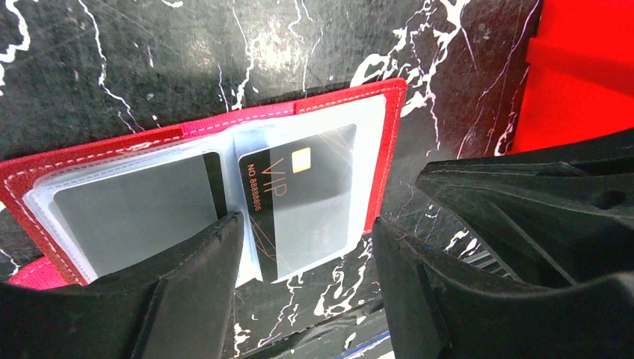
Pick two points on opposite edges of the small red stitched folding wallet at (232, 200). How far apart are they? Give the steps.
Actual span: about 16.3 cm
Endpoints: (34, 241), (388, 169)
Span in the image = sqrt((388 - 34)^2 + (241 - 169)^2) = 361 px
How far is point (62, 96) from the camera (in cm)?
9.5
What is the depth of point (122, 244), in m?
0.13
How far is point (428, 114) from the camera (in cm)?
17.8
